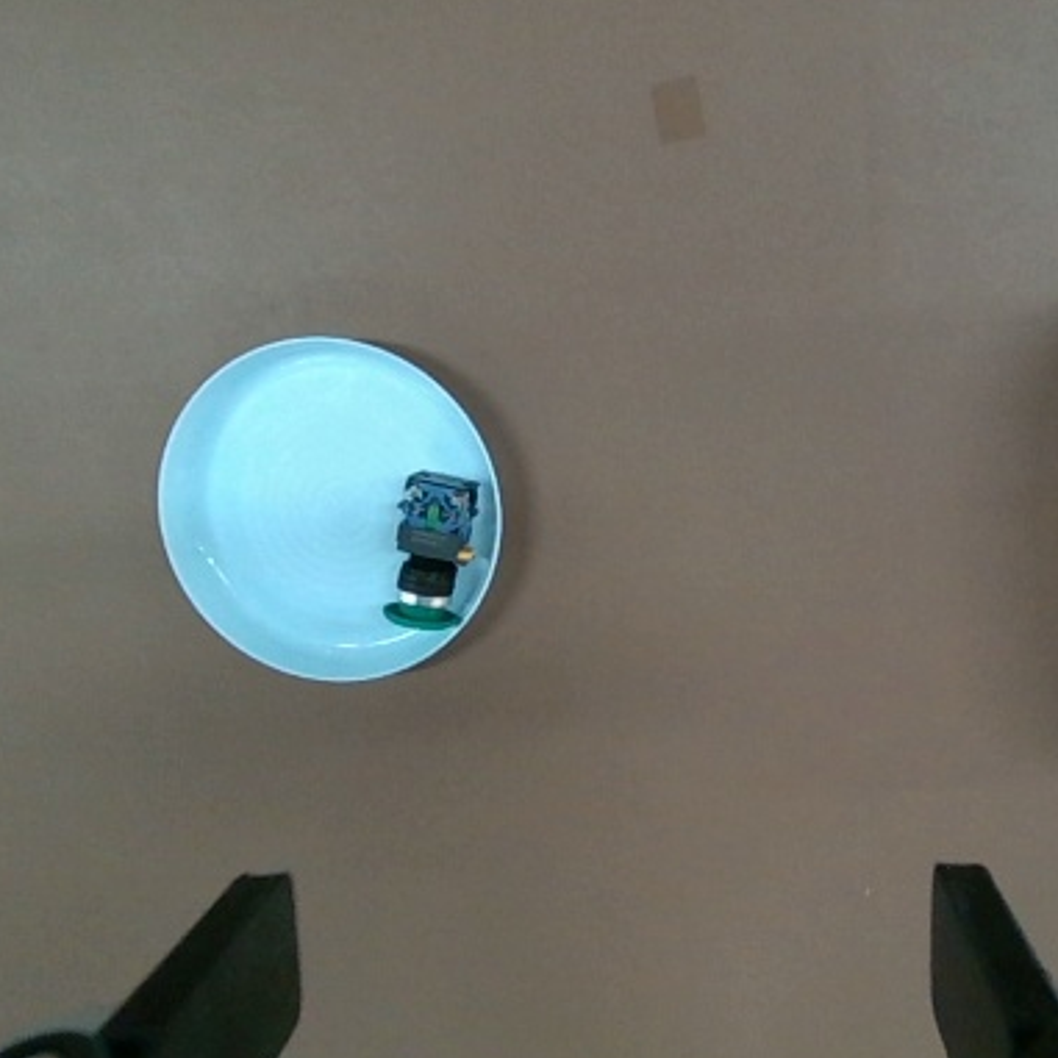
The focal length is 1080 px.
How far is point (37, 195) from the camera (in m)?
0.57
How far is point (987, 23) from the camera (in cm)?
52.6
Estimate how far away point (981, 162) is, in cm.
53.7
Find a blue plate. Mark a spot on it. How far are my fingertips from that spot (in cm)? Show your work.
Where the fingertips would meet: at (621, 888), depth ≈ 16.4 cm
Blue plate: at (295, 448), depth ≈ 58.0 cm
Forward = object depth - fingertip depth = 58.0 - 16.4 = 41.6 cm
Right of the fingertips ≈ -20.2 cm
Down from the fingertips ≈ -8.0 cm
Distance = √(forward² + right² + down²) = √(41.6² + (-20.2)² + (-8.0)²) = 46.9 cm
